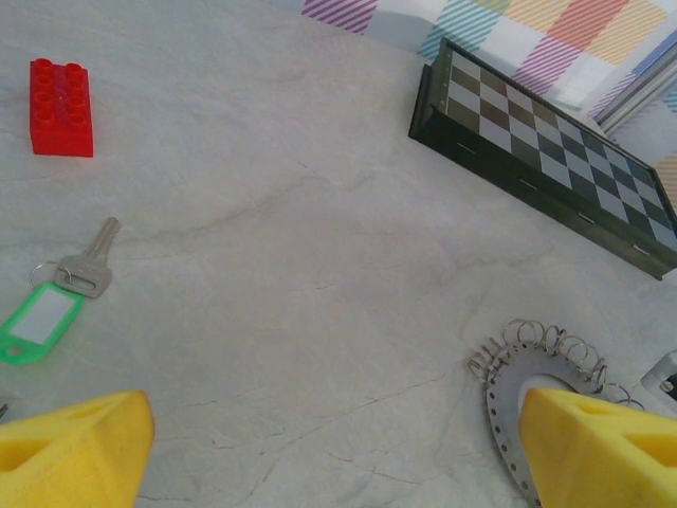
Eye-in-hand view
Input: I want to know how far the light green tag @ (42, 318) is from point (367, 350).
Output: Estimated: 18.0 cm.
Input: How much is the distance from point (604, 467) to point (142, 200)?
Output: My estimate is 26.5 cm.
Input: Depth of the light green tag @ (42, 318) from the viewer?
Output: Maybe 19.6 cm.
Input: For point (142, 200) and point (346, 473), whose distance to the camera is larger?
Output: Point (142, 200) is more distant.
Input: Point (131, 166) and point (639, 454): distance?
Output: Just about 29.0 cm.
Input: Report the depth value at point (604, 467).
Output: Point (604, 467) sits about 6.7 cm away.
Input: I'm trying to figure out how much farther back point (131, 166) is than point (639, 454). Any idea?
Output: 20.9 cm.
